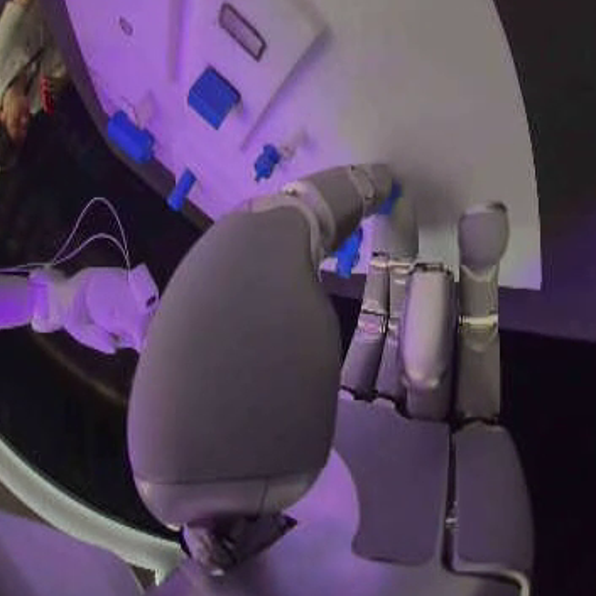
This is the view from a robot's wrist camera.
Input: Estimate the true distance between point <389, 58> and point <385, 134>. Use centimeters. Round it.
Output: 3 cm.
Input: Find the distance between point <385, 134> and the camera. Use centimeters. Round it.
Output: 9 cm.
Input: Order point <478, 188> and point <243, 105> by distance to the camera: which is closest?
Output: Point <478, 188>.
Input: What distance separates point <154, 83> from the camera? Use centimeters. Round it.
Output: 13 cm.
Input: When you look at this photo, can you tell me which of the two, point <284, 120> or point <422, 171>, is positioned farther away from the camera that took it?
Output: Point <284, 120>.
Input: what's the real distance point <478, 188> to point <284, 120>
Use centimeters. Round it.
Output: 11 cm.
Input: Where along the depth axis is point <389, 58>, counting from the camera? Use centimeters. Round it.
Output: 6 cm.
